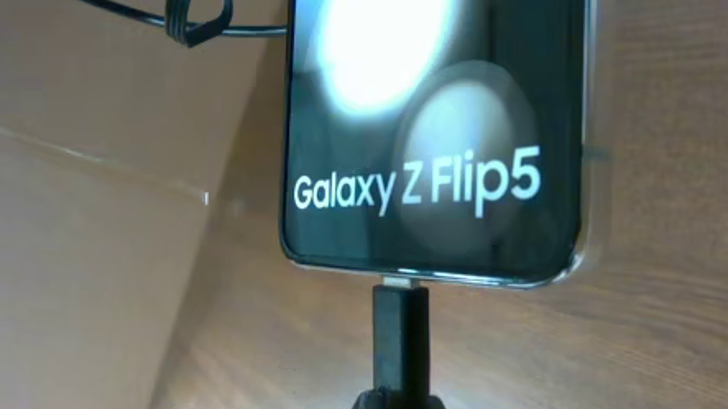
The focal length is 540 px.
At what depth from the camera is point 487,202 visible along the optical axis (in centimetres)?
7.5

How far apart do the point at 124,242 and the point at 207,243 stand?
11.6cm

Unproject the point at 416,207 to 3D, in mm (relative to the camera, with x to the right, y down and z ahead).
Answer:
(9, 1, 85)

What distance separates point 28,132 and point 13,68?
0.270ft

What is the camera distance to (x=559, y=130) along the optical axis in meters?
0.07

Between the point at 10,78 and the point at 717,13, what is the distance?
793mm

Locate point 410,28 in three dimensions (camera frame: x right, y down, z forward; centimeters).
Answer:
(0.8, -2.9, 9.0)

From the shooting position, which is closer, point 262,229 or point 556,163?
point 556,163

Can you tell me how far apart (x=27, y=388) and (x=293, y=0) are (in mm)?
846

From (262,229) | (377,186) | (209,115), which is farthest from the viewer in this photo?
(209,115)

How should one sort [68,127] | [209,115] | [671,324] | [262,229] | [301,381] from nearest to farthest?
[671,324] < [301,381] < [262,229] < [68,127] < [209,115]

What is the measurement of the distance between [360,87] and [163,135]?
0.79 m

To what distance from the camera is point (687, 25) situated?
33.7 centimetres

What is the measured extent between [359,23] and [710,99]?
0.30 meters

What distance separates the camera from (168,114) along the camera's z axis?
2.725ft

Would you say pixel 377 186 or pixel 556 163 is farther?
pixel 377 186

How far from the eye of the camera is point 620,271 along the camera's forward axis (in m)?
0.32

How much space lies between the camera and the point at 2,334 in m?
0.75

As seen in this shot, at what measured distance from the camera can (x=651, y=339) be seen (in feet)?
0.97

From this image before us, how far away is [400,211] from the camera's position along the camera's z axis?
0.286 feet

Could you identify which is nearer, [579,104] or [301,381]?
[579,104]

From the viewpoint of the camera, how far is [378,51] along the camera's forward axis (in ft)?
0.31

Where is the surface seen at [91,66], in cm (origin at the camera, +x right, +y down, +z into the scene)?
(-37.4, -19.0, 77.5)
